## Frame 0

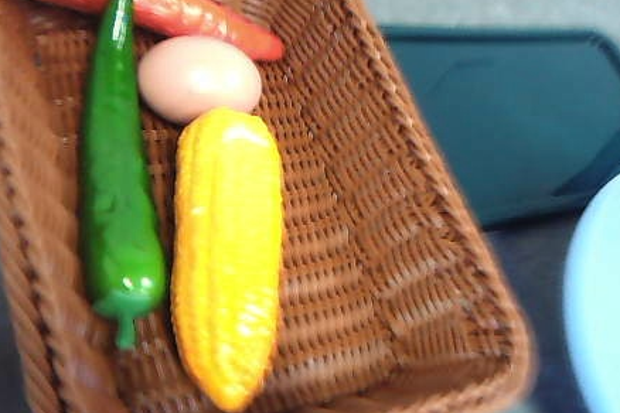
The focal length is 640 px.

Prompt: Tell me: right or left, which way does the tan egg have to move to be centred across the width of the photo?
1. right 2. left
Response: 1

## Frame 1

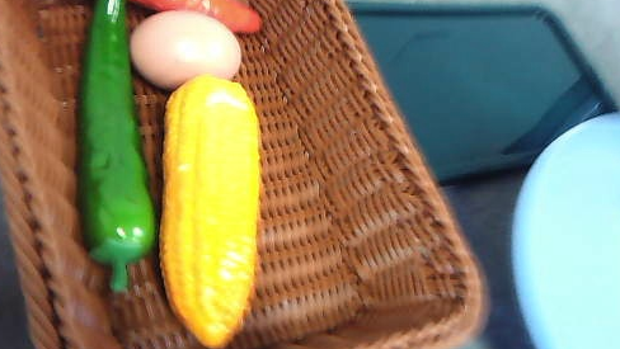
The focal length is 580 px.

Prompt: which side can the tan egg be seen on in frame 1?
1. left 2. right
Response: 1

